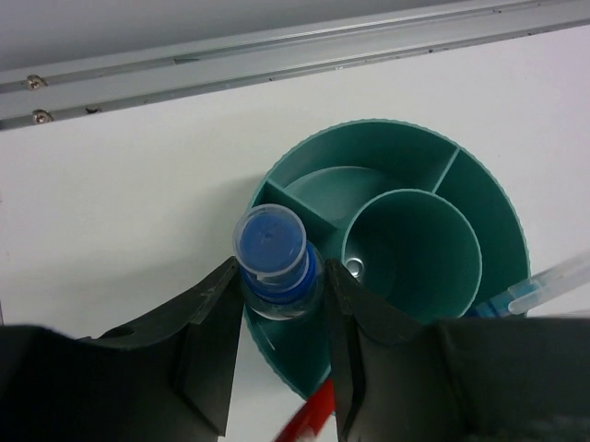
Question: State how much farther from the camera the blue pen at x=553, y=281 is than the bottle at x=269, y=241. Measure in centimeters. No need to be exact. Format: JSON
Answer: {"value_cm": 5}

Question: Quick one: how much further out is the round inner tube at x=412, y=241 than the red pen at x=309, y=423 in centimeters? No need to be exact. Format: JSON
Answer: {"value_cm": 6}

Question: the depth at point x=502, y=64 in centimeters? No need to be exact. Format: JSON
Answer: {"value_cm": 31}

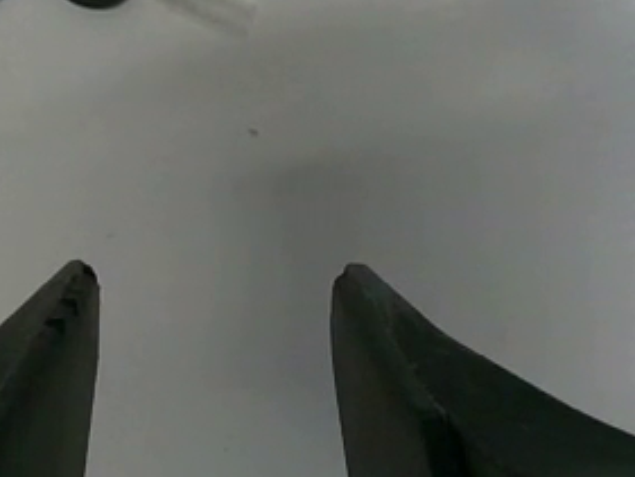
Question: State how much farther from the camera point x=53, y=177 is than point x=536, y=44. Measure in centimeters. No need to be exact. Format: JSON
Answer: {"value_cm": 4}

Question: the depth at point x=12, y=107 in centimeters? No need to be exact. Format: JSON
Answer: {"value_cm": 26}

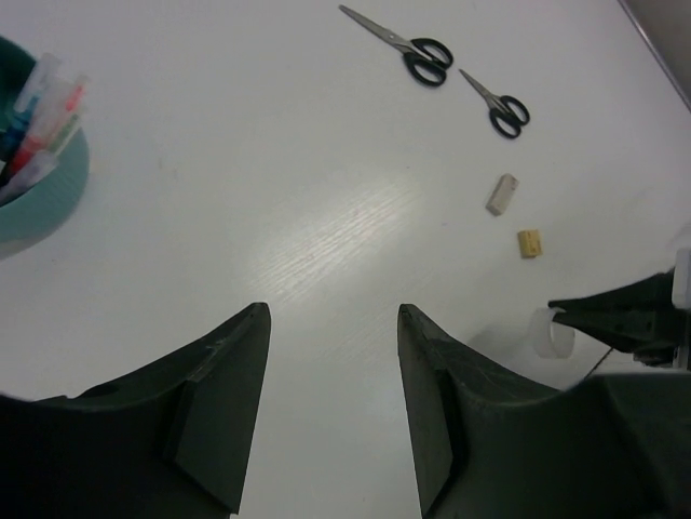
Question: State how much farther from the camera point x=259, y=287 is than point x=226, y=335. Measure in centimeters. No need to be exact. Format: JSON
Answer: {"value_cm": 31}

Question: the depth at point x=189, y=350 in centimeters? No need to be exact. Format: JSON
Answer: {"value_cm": 10}

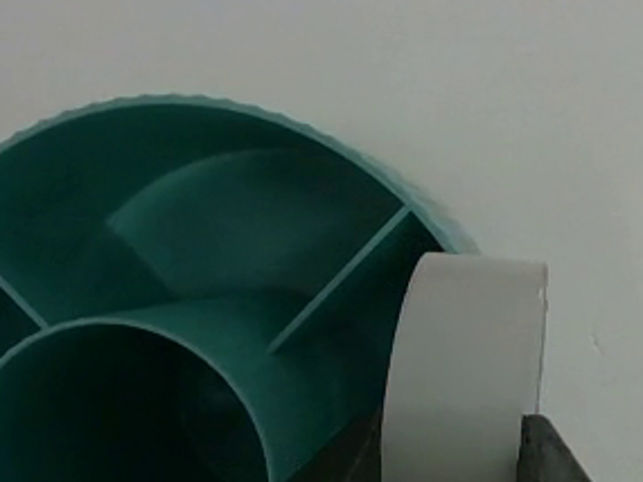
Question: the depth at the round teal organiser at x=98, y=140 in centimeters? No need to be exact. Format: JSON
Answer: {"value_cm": 22}

